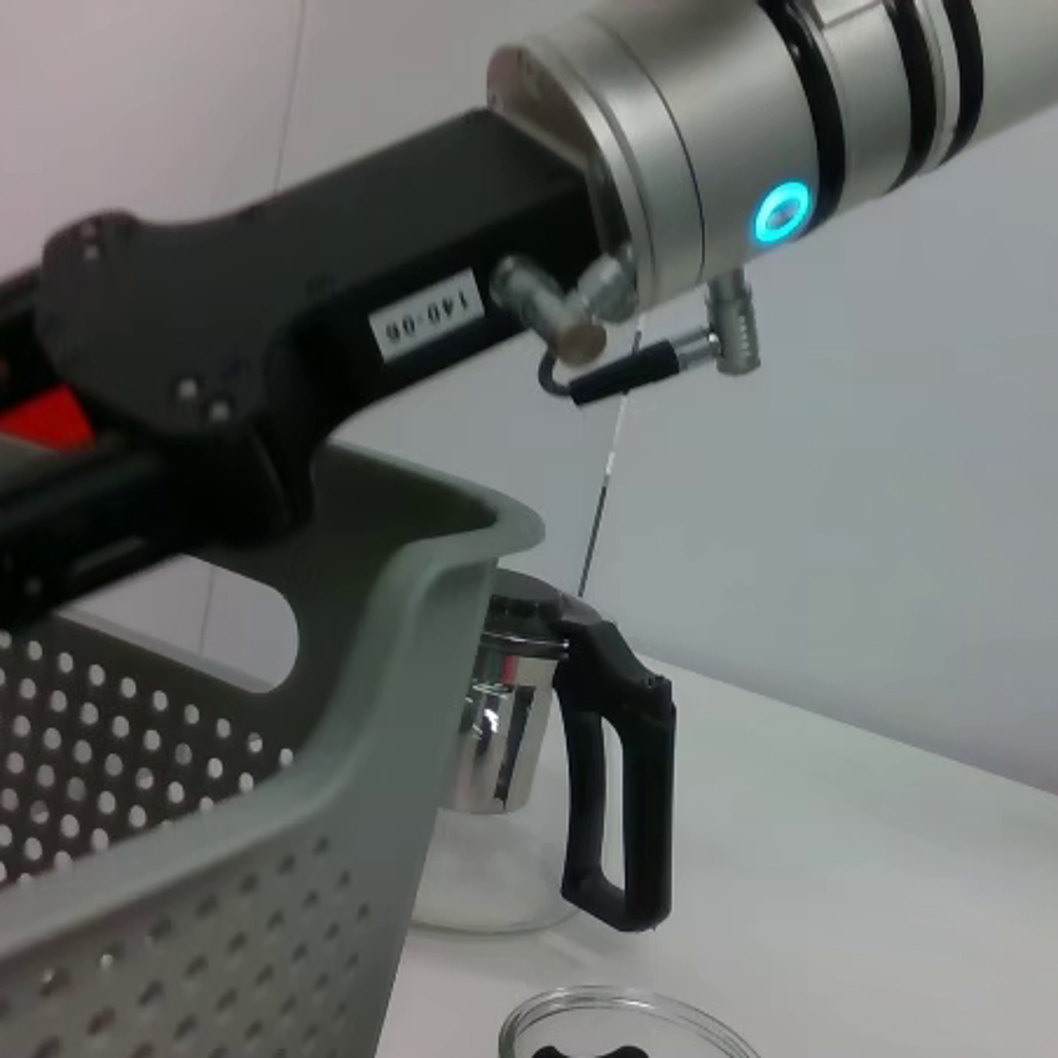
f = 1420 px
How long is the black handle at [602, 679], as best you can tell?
4.2 inches

